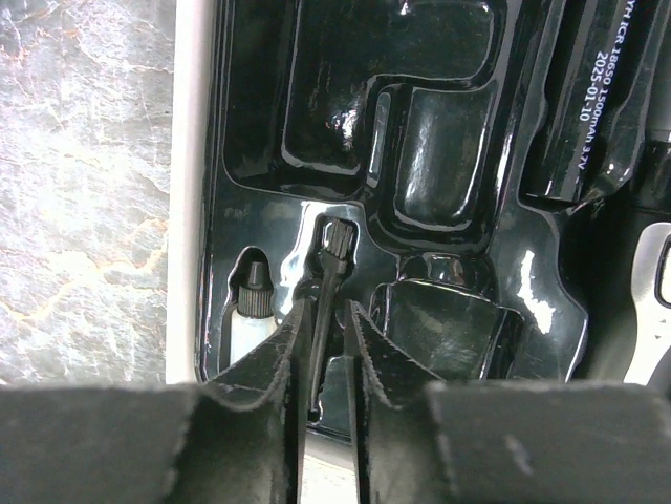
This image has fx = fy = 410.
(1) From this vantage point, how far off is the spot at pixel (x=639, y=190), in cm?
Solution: The depth is 12.5 cm.
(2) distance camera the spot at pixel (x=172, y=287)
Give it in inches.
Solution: I'd say 6.5 in.
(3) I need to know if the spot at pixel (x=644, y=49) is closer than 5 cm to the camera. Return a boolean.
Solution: False
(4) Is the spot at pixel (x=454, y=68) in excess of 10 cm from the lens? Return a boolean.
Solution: True
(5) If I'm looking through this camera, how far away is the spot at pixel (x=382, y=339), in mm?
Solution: It's about 106 mm away.
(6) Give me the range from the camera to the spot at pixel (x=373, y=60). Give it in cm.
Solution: Its depth is about 17.2 cm.
